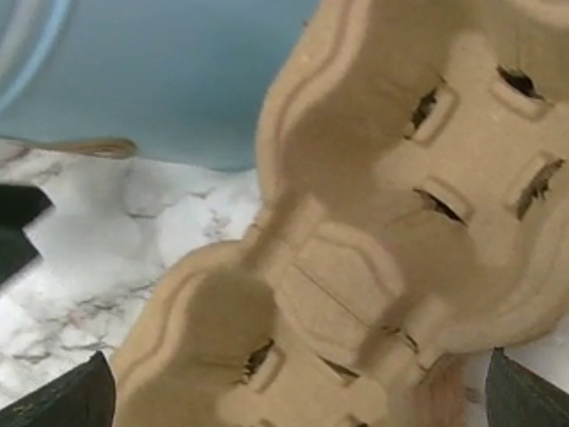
Distance of the spot at (339,293) from the lens? Roughly is fine. Answer in a sentence.
The distance between the lens and the spot at (339,293) is 197 mm.

what is distance of the spot at (236,397) to the camera
Roughly is fine. Answer in a sentence.
The distance from the camera to the spot at (236,397) is 259 mm.

Where in the image do you see a carrier, and how far from the camera (in millimeters)?
(463,126), 223 mm

